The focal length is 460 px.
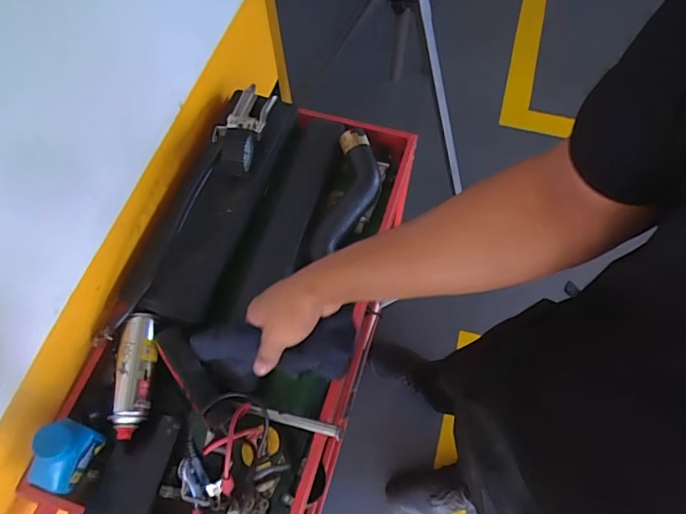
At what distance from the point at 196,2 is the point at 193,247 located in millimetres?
861

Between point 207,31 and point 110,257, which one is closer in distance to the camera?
point 110,257

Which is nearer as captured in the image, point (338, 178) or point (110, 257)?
point (110, 257)

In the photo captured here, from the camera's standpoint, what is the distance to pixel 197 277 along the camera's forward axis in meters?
0.709

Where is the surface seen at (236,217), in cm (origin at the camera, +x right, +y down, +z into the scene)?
(-17.1, -6.4, 74.0)

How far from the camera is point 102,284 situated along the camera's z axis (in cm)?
63.8

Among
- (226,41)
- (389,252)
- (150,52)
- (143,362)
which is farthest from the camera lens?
(150,52)

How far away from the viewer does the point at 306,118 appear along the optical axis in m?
0.823

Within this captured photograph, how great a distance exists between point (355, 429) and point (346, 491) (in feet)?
0.496

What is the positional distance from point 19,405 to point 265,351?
1.118 feet

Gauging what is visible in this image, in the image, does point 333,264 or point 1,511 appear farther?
point 1,511

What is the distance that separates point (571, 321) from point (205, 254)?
1.685 feet

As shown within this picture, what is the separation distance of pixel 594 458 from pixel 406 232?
0.278 metres

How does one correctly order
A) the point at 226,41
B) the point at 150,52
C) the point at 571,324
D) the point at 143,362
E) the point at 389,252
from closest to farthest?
the point at 389,252, the point at 571,324, the point at 143,362, the point at 226,41, the point at 150,52

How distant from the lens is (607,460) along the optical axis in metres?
0.426

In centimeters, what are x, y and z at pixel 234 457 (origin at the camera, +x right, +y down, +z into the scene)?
(-14.1, 26.2, 60.3)

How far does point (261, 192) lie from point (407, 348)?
77.7 cm

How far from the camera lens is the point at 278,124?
79.6 cm

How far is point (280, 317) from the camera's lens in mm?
453

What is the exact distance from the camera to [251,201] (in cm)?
75.5

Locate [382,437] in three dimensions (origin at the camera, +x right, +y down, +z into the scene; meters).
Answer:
(0.106, 0.484, 1.236)

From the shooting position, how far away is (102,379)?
660mm

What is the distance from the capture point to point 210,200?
0.710 meters
